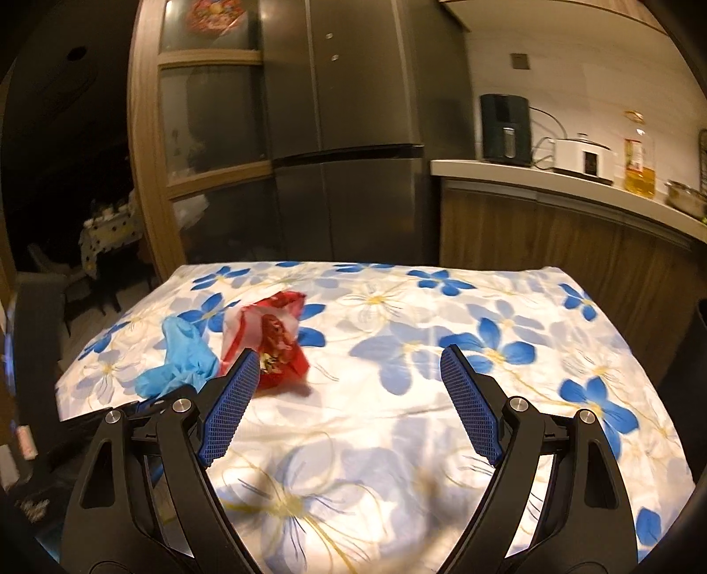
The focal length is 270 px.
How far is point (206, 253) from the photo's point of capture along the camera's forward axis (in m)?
1.096

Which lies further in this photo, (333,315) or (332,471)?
(333,315)

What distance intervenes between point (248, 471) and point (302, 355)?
94mm

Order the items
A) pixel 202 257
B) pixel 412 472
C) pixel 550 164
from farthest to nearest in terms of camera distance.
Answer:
pixel 202 257 → pixel 550 164 → pixel 412 472

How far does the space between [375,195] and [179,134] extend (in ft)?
2.822

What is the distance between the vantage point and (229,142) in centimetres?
104.7

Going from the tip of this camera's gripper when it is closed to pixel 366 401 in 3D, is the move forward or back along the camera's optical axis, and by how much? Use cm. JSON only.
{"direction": "forward", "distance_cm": 6.0}

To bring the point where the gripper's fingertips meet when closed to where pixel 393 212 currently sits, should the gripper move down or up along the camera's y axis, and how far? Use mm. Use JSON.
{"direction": "up", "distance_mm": 249}

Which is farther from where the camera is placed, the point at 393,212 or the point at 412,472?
the point at 393,212

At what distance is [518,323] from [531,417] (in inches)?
9.74

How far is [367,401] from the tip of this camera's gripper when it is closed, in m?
0.083

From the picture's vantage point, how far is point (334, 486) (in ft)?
0.422

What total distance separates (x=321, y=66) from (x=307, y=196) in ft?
1.721

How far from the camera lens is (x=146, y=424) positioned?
0.062m

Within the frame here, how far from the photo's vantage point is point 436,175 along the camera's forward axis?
0.790m

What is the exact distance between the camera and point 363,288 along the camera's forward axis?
1.150ft

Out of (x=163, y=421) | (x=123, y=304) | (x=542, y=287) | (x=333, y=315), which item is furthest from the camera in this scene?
(x=123, y=304)

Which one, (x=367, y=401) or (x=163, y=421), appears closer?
(x=163, y=421)

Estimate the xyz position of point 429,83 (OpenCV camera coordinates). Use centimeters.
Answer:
(25.8, -63.9, 67.0)

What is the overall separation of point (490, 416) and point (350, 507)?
110 mm

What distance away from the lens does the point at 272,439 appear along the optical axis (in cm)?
16.1

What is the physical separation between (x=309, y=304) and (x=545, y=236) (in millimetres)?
705

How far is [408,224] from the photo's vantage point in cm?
79.1

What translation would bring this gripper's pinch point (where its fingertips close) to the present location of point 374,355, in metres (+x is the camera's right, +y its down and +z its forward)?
(0.022, 0.031, 0.107)

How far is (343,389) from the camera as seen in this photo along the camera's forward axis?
8.00 inches

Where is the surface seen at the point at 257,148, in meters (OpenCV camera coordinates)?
(-0.451, -0.651, 1.153)

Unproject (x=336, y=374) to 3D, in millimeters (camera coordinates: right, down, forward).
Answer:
(-12, 79, 219)
